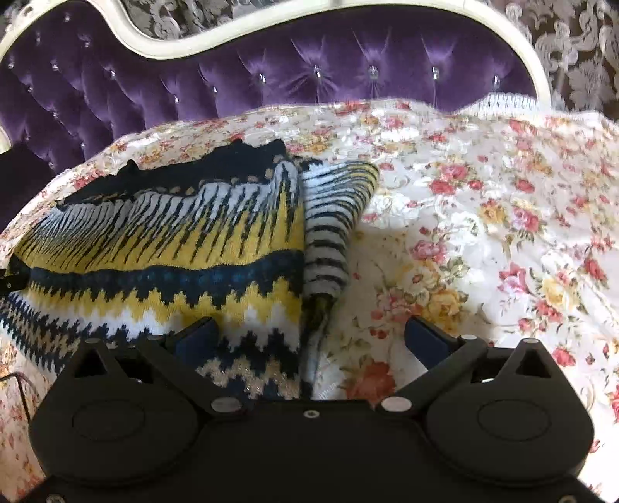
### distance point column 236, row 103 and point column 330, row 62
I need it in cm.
around 17.6 centimeters

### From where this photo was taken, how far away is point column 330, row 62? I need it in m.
around 0.360 meters

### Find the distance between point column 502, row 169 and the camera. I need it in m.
around 0.222 meters

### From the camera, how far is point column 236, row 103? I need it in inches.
around 17.3 inches

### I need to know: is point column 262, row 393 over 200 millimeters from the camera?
no

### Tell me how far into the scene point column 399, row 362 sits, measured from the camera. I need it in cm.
around 12.7 centimeters

